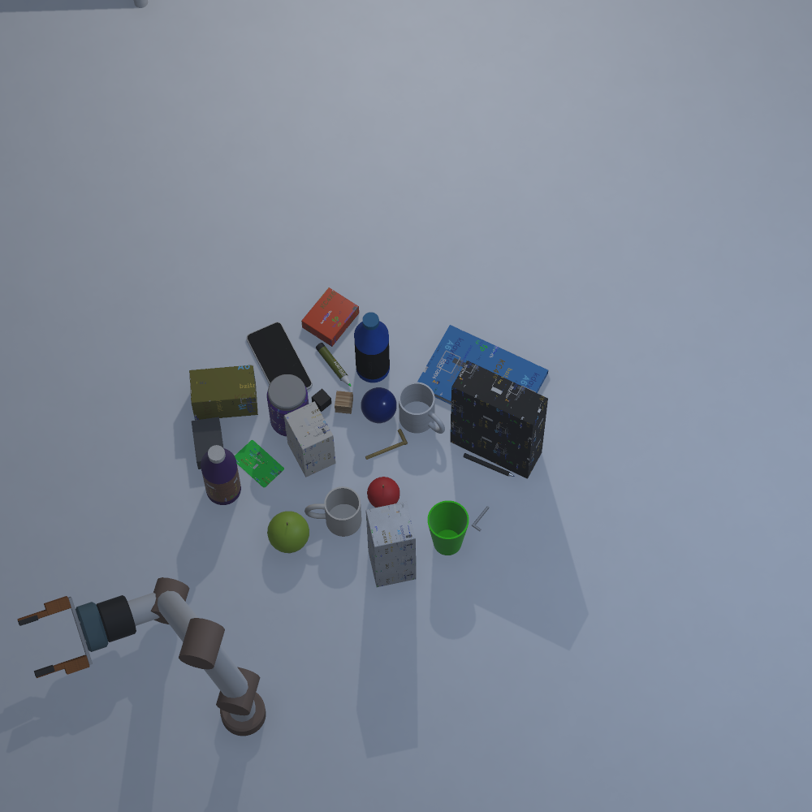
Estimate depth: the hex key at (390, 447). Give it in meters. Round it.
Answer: roughly 4.3 meters
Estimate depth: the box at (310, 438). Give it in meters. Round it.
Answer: roughly 4.2 meters
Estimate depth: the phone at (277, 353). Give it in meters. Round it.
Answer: roughly 4.4 meters
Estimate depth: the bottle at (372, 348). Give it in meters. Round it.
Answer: roughly 4.2 meters
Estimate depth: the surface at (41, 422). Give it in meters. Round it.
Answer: roughly 4.3 meters
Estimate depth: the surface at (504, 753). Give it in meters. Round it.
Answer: roughly 4.0 meters
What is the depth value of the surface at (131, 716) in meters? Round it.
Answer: roughly 4.1 meters
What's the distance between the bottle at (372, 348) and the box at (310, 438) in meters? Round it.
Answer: roughly 0.2 meters
